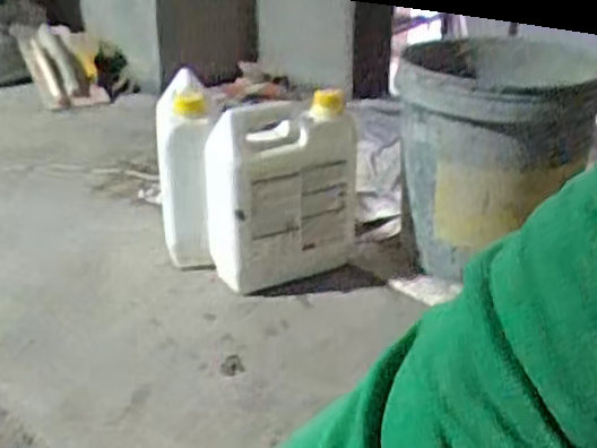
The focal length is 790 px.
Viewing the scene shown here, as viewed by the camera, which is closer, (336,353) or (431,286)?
(336,353)

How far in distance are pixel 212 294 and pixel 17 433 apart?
0.338 meters

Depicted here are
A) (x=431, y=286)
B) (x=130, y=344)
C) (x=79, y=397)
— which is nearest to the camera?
(x=79, y=397)

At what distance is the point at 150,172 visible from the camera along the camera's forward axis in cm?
149.5

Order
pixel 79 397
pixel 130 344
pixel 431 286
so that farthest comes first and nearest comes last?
pixel 431 286 → pixel 130 344 → pixel 79 397

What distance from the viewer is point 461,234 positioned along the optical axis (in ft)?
3.624

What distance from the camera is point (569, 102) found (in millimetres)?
1105

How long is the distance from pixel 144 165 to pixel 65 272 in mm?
464

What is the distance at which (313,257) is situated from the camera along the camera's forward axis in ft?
3.803

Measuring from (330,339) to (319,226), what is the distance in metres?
0.180

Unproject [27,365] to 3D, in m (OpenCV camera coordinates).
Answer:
(-0.325, 0.171, 0.962)

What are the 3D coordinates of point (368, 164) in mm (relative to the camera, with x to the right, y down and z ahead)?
(137, -117, 1554)

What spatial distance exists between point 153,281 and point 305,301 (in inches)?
8.85

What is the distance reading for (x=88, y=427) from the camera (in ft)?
2.884

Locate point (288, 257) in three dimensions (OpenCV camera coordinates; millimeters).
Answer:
(-14, 47, 1125)

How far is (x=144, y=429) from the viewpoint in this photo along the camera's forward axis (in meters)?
0.876

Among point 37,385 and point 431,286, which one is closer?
point 37,385

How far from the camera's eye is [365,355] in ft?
3.350

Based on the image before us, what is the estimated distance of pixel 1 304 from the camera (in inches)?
43.68

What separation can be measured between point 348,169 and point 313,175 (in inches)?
2.71

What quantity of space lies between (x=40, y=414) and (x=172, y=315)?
229 mm

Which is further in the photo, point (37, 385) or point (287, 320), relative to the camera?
point (287, 320)

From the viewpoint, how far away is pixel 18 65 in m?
1.852
